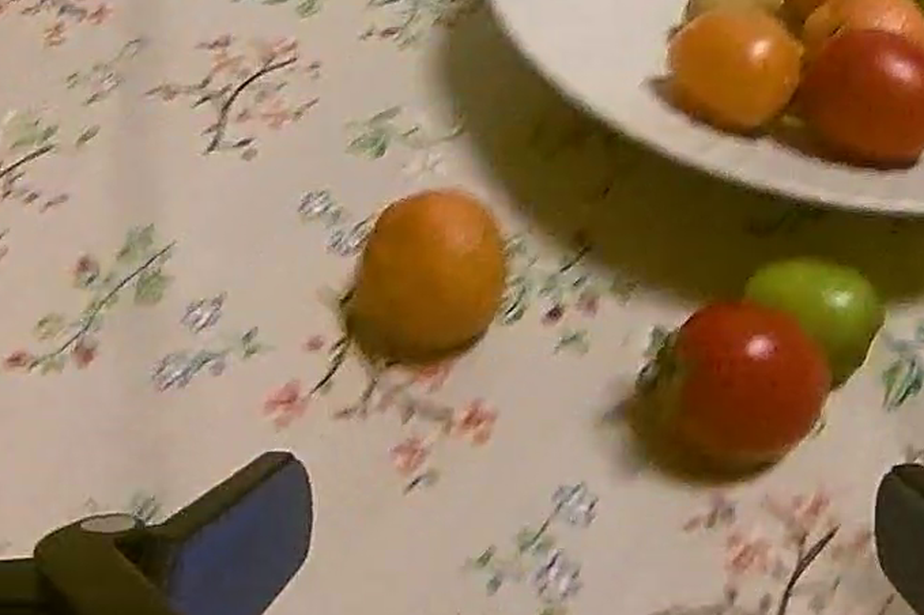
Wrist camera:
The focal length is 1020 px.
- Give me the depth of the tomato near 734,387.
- About 0.213 metres
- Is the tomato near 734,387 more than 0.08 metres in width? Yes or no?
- No
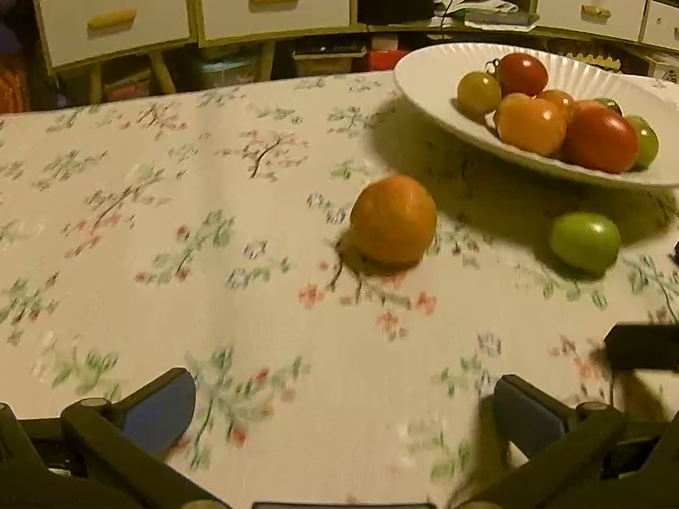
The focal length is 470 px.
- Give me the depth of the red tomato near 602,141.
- About 0.204 metres
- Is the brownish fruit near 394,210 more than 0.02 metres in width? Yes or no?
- Yes
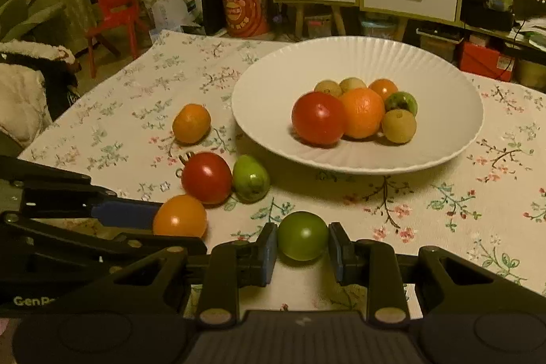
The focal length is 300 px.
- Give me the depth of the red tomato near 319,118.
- About 0.193 metres
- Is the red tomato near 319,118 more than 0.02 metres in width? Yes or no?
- Yes
